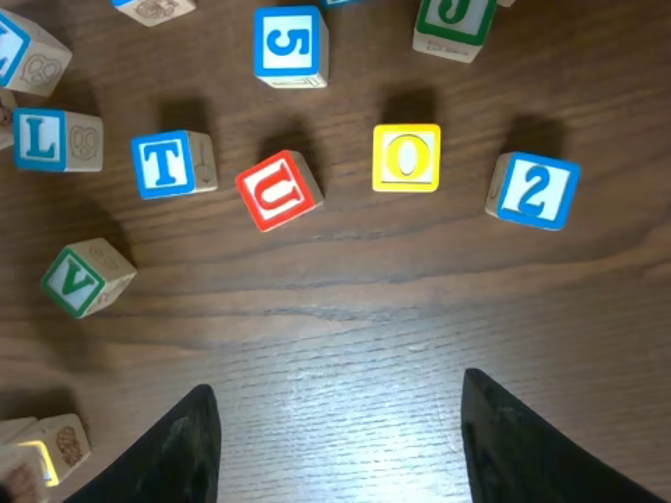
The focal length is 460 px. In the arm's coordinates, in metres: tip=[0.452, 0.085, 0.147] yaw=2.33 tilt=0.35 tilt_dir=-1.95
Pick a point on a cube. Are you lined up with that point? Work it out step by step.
Cube: pixel (534, 179)
Where the gripper would land: (371, 281)
Error right in the image ≈ 0.072 m
Error up in the image ≈ 0.054 m
Image right, in the arm's axes = (cos(yaw), sin(yaw)) = (cos(2.33), sin(2.33)) = (-0.688, 0.725)
Image up, in the arm's axes = (-sin(yaw), cos(yaw)) = (-0.725, -0.688)
Move = error right × image right + error up × image up = 0.072 × (-0.688, 0.725) + 0.054 × (-0.725, -0.688) = (-0.089, 0.015) m
Target = tip + move = (0.452, 0.085) + (-0.089, 0.015) = (0.363, 0.100) m
Length of the move = √((-0.089)² + 0.015²) = 0.090 m
Lined up (within 0.02 m)? 0.090 ≥ 0.02, so no
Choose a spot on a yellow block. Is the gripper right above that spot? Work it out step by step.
Yellow block: pixel (407, 141)
Where the gripper would land: (371, 281)
Error right in the image ≈ 0.017 m
Error up in the image ≈ 0.070 m
Image right, in the arm's axes = (cos(yaw), sin(yaw)) = (cos(2.33), sin(2.33)) = (-0.688, 0.725)
Image up, in the arm's axes = (-sin(yaw), cos(yaw)) = (-0.725, -0.688)
Move = error right × image right + error up × image up = 0.017 × (-0.688, 0.725) + 0.070 × (-0.725, -0.688) = (-0.062, -0.036) m
Target = tip + move = (0.452, 0.085) + (-0.062, -0.036) = (0.390, 0.049) m
Length of the move = √((-0.062)² + (-0.036)²) = 0.072 m
Lined up (within 0.02 m)? 0.072 ≥ 0.02, so no
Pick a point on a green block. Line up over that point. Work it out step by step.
Green block: pixel (466, 30)
Where the gripper would land: (371, 281)
Error right in the image ≈ 0.040 m
Error up in the image ≈ 0.116 m
Image right, in the arm's axes = (cos(yaw), sin(yaw)) = (cos(2.33), sin(2.33)) = (-0.688, 0.725)
Image up, in the arm's axes = (-sin(yaw), cos(yaw)) = (-0.725, -0.688)
Move = error right × image right + error up × image up = 0.040 × (-0.688, 0.725) + 0.116 × (-0.725, -0.688) = (-0.112, -0.051) m
Target = tip + move = (0.452, 0.085) + (-0.112, -0.051) = (0.340, 0.034) m
Length of the move = √((-0.112)² + (-0.051)²) = 0.123 m
Already lined up (within 0.02 m)? 0.123 ≥ 0.02, so no
